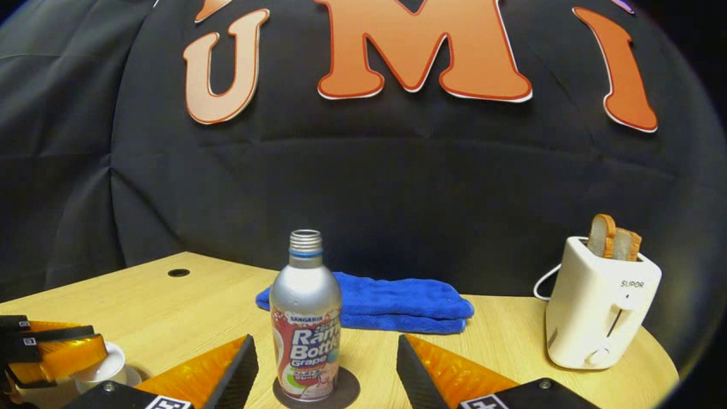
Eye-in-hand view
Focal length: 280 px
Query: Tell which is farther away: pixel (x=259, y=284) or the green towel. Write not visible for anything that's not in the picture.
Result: not visible
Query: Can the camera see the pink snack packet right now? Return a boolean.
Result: false
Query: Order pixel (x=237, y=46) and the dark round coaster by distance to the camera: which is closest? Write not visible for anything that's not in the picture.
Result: The dark round coaster sits closer.
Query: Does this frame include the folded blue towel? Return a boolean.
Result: true
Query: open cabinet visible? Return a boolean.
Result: false
